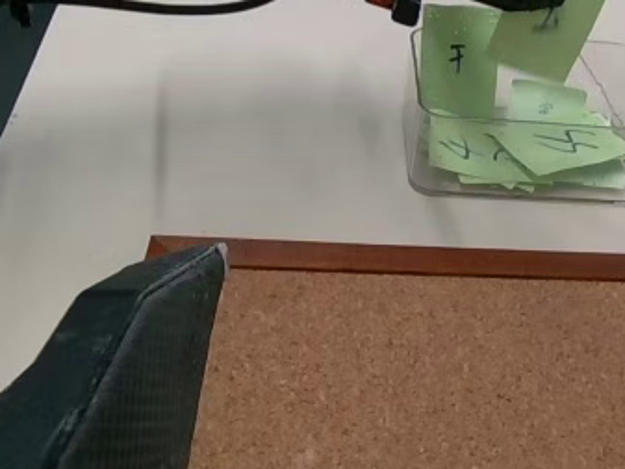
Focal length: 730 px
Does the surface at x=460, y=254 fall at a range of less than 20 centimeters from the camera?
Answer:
no
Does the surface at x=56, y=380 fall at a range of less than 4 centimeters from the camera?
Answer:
no
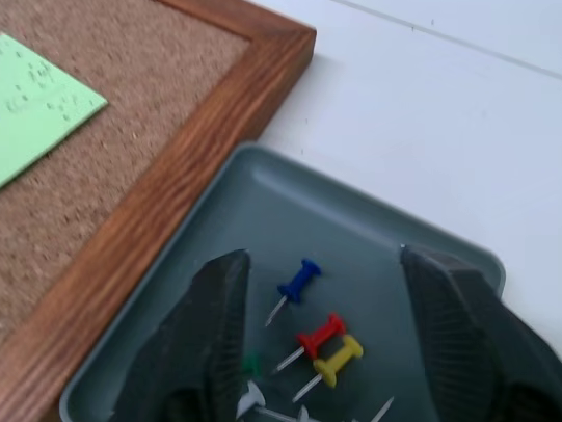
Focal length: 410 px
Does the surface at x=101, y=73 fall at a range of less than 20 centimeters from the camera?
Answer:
yes
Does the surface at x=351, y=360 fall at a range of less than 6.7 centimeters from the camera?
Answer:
no
